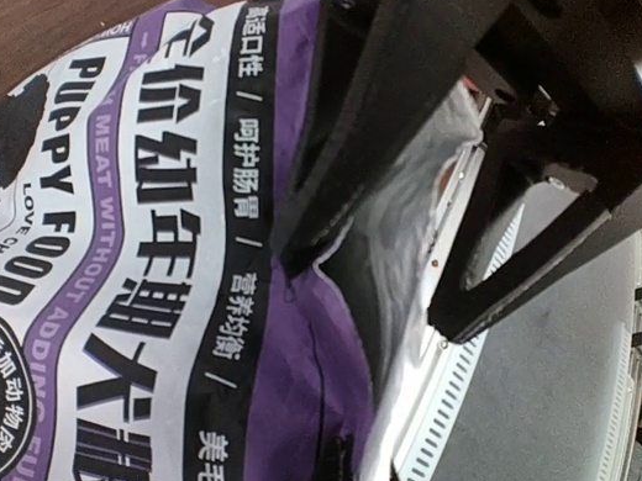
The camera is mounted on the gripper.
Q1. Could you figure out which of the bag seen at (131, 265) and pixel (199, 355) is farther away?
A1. bag seen at (131, 265)

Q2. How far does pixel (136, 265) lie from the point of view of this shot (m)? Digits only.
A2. 0.131

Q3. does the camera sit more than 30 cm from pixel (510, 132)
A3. no

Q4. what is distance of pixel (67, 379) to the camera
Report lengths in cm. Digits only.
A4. 10.1

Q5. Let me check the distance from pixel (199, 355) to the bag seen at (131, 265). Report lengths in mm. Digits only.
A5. 44

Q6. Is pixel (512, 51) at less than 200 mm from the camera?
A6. yes

